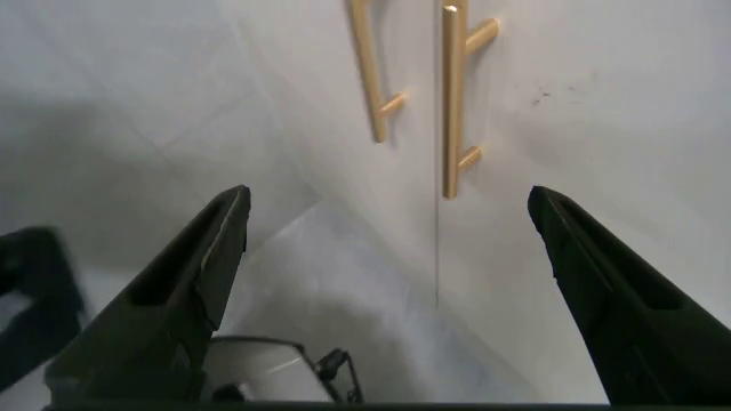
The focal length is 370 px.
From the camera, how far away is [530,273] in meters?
0.326

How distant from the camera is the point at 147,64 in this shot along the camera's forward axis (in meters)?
0.557

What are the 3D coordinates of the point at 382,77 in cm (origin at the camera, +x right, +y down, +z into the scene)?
(1.4, -10.7, 31.1)

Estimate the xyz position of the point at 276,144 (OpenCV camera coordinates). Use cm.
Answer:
(-18.5, -12.7, 78.5)

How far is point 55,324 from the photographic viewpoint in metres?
0.423

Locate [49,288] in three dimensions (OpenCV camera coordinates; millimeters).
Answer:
(-379, 101, 443)

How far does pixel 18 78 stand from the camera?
0.484 m

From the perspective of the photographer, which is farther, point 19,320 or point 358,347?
point 358,347

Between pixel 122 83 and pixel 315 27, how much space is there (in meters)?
0.372

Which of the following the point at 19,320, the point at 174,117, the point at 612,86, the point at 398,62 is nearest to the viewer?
the point at 612,86

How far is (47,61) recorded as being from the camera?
0.489 meters

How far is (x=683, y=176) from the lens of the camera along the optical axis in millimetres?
159

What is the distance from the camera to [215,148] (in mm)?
709

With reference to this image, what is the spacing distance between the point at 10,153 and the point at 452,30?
2.114ft

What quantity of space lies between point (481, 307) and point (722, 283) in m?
0.322

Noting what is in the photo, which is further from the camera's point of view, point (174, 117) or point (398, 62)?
point (174, 117)

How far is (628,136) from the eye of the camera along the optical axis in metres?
0.167

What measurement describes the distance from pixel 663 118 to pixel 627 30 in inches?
1.55

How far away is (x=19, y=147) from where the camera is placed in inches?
20.66

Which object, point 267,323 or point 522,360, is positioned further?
point 267,323

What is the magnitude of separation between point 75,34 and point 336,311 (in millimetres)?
642

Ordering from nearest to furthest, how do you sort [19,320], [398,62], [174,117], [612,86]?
[612,86]
[398,62]
[19,320]
[174,117]

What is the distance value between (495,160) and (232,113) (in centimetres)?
55.7
